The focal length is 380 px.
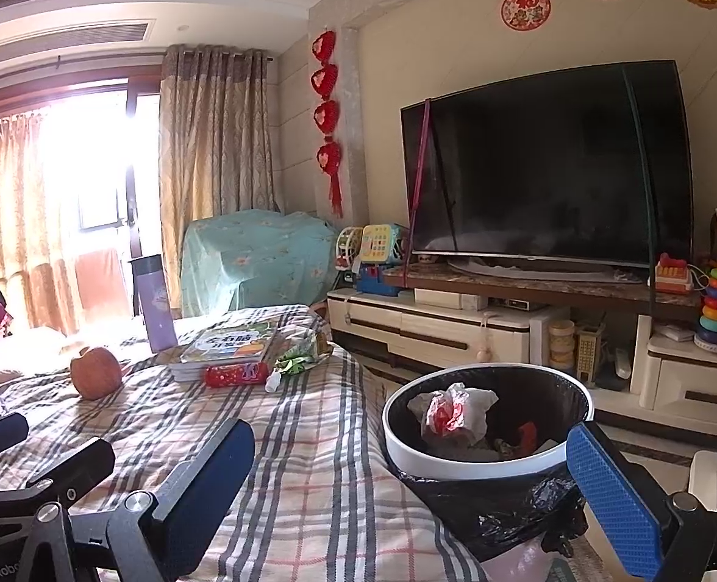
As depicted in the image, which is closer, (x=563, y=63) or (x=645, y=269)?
(x=645, y=269)

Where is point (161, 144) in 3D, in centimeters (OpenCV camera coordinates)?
(-140.8, -103.1, 223.5)

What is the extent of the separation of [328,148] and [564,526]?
2212 mm

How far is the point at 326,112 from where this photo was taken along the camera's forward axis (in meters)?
2.114

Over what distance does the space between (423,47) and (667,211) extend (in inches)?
56.95

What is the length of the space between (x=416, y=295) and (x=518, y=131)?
78.1cm

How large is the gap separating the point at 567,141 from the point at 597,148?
0.116 meters

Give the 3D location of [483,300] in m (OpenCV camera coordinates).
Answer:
(0.466, 0.032, 1.354)

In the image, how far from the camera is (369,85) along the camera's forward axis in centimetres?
199.7

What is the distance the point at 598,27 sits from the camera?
978mm

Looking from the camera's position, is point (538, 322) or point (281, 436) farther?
point (538, 322)

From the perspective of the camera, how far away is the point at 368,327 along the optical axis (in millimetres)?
1765

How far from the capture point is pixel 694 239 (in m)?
0.880

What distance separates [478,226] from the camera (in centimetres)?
144.1

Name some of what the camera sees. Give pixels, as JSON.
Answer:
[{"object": "lined bin", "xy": [486, 443]}]

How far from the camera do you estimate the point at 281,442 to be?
0.347 m

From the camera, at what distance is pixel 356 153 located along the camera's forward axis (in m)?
2.122
